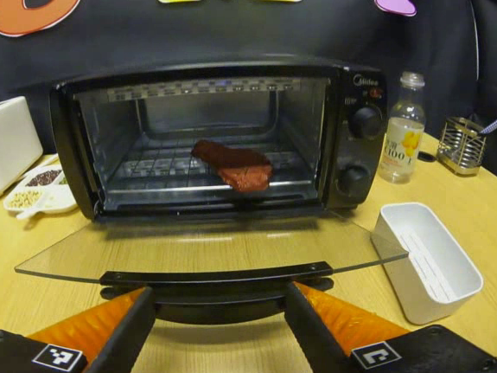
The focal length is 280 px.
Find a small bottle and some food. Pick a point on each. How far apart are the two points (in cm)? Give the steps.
Small bottle: pixel (407, 112), depth ~ 31.5 cm
Food: pixel (242, 166), depth ~ 29.5 cm
Gap across the image ~ 25.6 cm
Depth gap = 31.5 - 29.5 = 2.0 cm
Straight-line distance = sqrt(gap across the image**2 + depth gap**2) = sqrt(25.6**2 + 2.0**2) = 25.7 cm
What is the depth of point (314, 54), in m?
0.566
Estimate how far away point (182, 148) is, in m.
0.422
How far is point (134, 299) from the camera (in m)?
0.125
